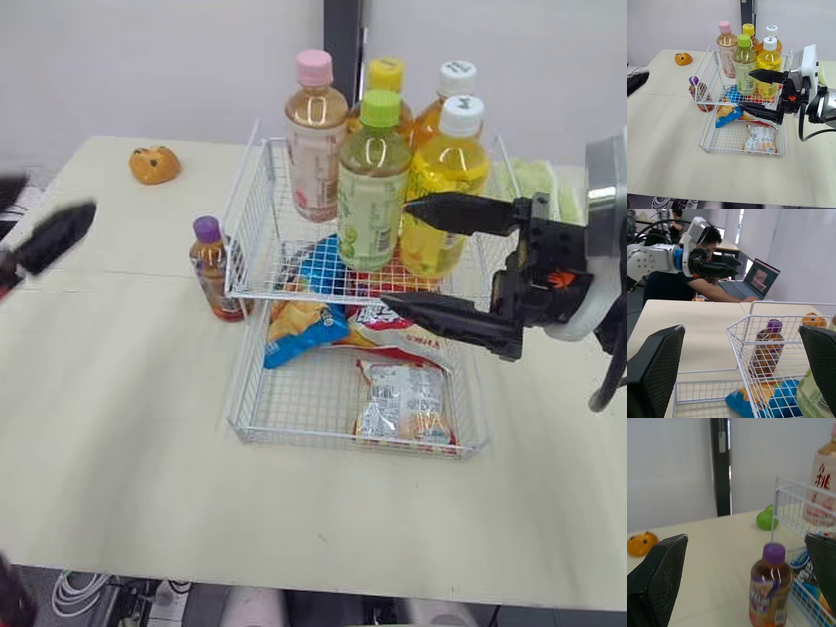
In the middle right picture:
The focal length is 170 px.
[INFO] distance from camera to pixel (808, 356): 9.5 centimetres.
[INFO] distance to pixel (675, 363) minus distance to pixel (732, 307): -64.7 centimetres.
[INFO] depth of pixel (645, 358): 6.2 centimetres.
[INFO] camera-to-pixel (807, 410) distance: 16.8 centimetres.
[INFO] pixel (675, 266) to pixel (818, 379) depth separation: 28.2 centimetres.
